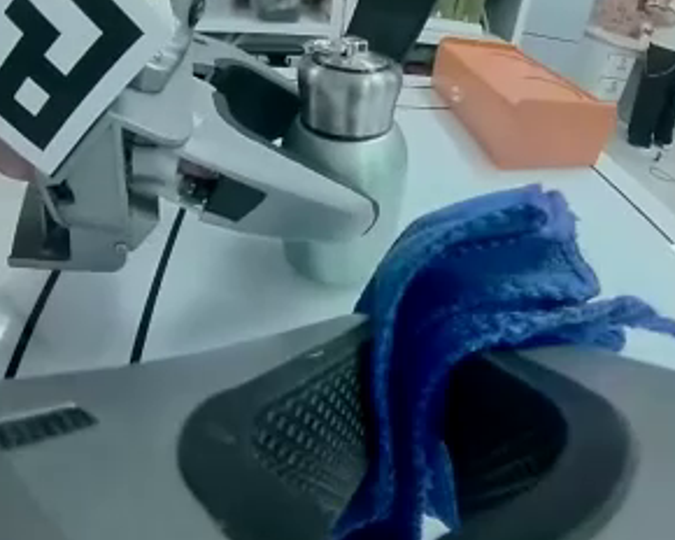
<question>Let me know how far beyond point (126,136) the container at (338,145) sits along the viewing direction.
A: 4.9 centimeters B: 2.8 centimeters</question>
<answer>A</answer>
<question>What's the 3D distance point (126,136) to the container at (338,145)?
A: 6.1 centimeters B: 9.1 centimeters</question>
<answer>B</answer>
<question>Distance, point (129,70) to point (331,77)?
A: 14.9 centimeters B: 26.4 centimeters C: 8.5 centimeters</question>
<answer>C</answer>
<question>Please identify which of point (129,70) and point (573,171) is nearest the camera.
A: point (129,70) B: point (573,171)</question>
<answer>A</answer>
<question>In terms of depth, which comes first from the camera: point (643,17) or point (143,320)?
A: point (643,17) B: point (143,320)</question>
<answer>B</answer>
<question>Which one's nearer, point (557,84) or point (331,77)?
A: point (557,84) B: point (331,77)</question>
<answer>B</answer>
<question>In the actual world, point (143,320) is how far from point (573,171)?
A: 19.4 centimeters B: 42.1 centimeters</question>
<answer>B</answer>
